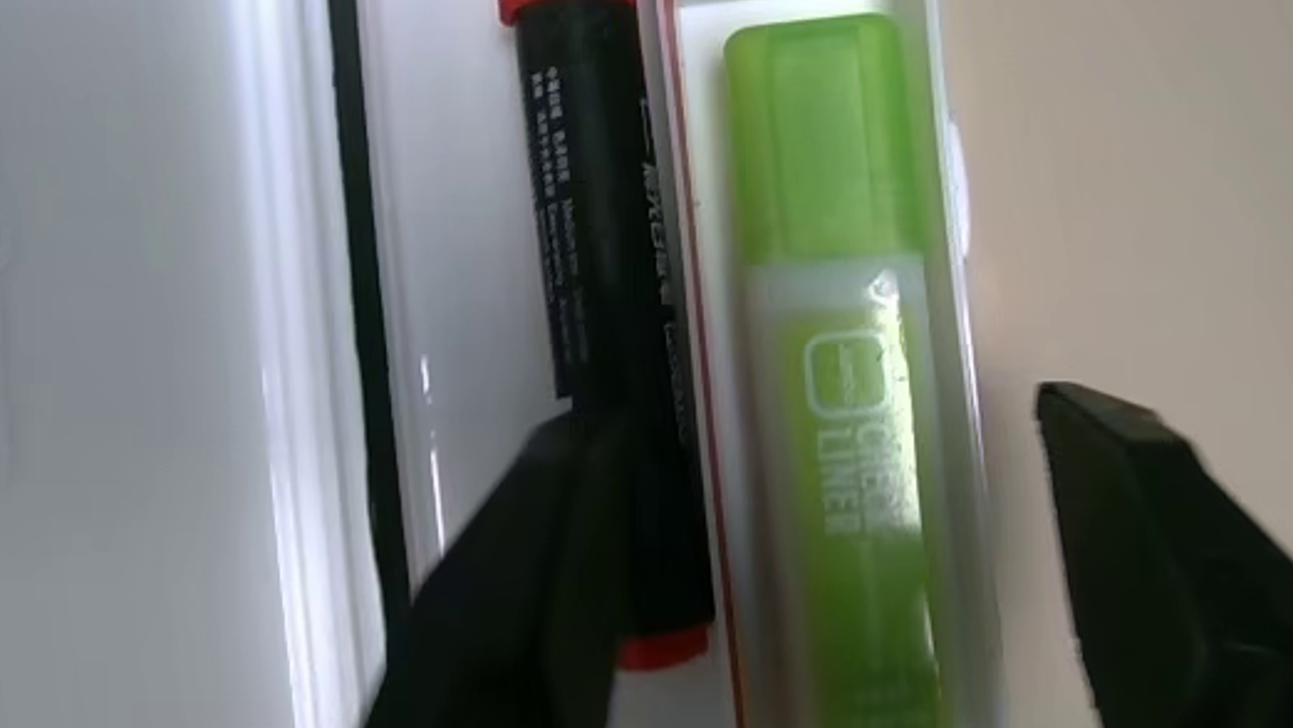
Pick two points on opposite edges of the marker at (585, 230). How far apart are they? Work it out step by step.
Actual span: about 1.7 cm
Endpoints: (541, 237), (661, 219)
Span in the image = sqrt((661 - 541)^2 + (237 - 219)^2) = 121 px
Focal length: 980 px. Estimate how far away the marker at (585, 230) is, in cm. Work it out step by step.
Distance = focal length * actual span / span in the image = 980 * 1.7 / 121 = 13.8 cm
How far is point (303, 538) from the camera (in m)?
0.129
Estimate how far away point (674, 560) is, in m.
0.130
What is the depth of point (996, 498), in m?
0.144
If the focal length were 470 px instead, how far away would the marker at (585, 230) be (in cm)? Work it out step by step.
Distance = focal length * actual span / span in the image = 470 * 1.7 / 121 = 6.6 cm
